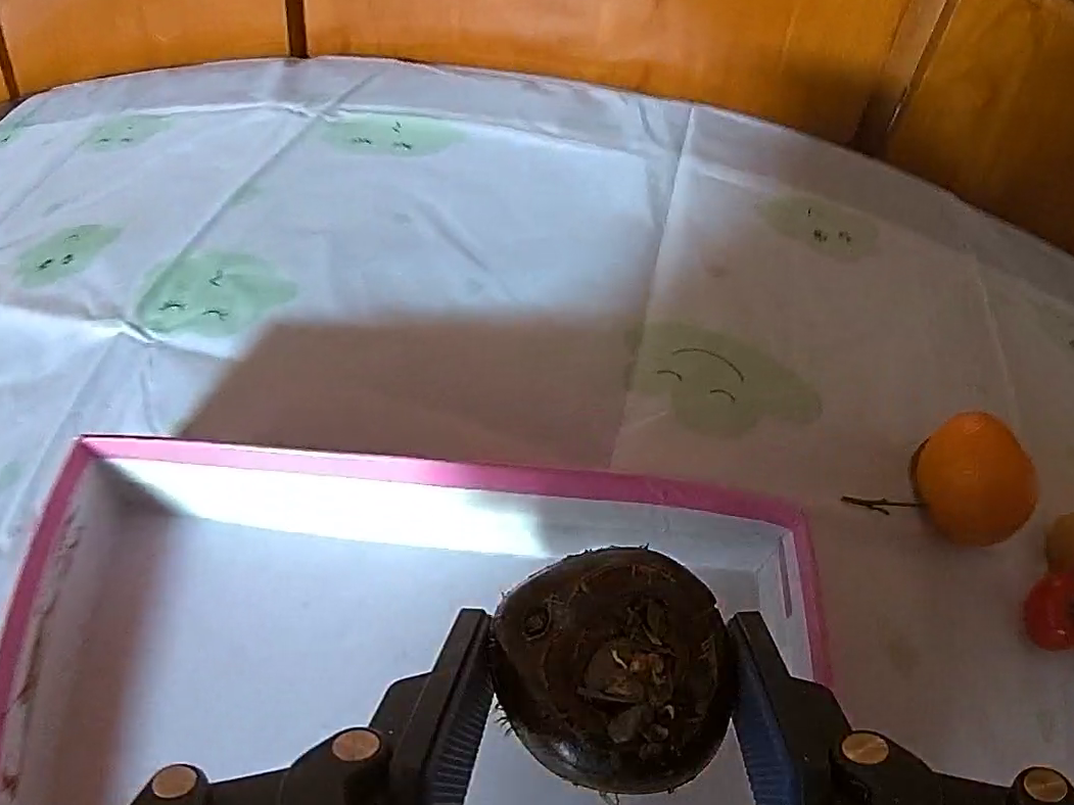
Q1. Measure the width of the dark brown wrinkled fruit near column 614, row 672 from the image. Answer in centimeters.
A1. 4.0 centimeters

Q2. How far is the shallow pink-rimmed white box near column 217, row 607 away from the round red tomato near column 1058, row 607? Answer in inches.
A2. 9.4 inches

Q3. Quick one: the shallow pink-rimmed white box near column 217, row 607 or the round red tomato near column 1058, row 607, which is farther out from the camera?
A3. The round red tomato

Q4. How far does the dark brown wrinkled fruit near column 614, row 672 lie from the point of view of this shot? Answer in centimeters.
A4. 9.4 centimeters

